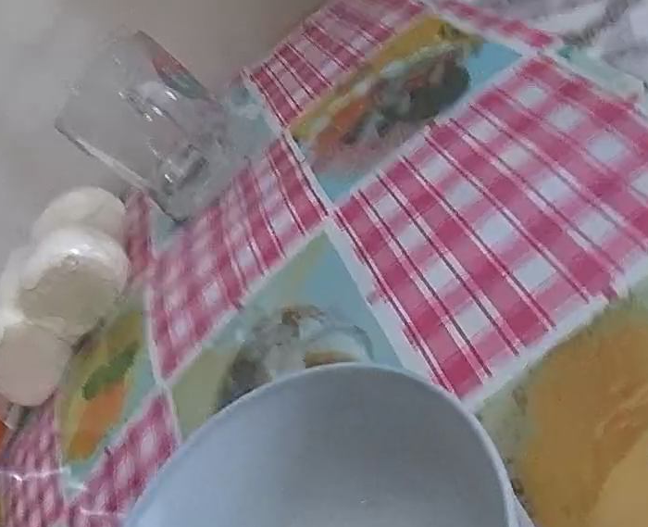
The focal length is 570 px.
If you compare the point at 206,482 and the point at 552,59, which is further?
the point at 552,59

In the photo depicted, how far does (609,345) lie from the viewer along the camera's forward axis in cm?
14.6

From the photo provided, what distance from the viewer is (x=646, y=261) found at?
0.153 meters

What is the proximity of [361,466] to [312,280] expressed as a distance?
0.391 feet

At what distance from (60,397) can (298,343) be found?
0.249 meters

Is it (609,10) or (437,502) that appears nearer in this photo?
(437,502)

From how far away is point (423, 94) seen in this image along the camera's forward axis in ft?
0.913

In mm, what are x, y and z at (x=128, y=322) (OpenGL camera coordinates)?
(-129, -31, -358)

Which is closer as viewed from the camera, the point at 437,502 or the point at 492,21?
the point at 437,502

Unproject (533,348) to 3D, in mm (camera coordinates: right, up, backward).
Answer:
(62, -24, -161)

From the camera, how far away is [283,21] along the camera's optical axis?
52.1 centimetres

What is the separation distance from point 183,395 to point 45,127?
0.378 metres

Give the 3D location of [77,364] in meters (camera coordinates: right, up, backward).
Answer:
(-0.184, -0.061, -0.389)

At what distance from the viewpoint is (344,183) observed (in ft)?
0.896

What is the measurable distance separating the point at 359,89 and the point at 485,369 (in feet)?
0.688

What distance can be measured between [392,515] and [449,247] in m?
0.107

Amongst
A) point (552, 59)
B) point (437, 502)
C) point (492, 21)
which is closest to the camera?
point (437, 502)

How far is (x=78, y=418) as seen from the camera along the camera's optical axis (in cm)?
34.9

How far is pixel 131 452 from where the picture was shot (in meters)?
0.283

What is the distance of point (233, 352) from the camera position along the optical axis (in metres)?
0.261

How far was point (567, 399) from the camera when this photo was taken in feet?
0.476

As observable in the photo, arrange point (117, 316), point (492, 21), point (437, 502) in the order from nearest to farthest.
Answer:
point (437, 502) < point (492, 21) < point (117, 316)

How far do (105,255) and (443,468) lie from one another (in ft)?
1.033
